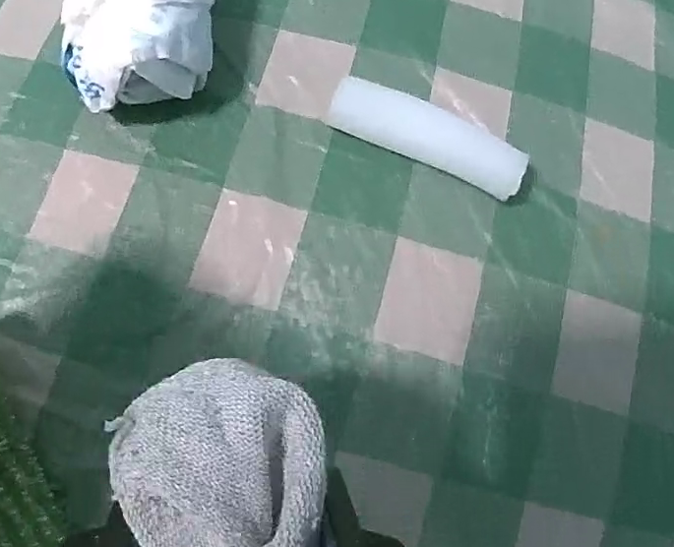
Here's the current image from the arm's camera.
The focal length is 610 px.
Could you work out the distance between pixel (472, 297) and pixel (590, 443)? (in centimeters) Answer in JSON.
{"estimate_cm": 6.2}
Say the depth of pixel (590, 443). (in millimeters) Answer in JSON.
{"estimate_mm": 181}
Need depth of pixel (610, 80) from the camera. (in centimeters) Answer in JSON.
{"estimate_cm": 22.2}
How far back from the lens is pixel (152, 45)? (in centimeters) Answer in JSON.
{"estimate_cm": 17.2}
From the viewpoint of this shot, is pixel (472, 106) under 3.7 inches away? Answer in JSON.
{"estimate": false}
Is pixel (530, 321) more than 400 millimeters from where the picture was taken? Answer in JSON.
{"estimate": false}
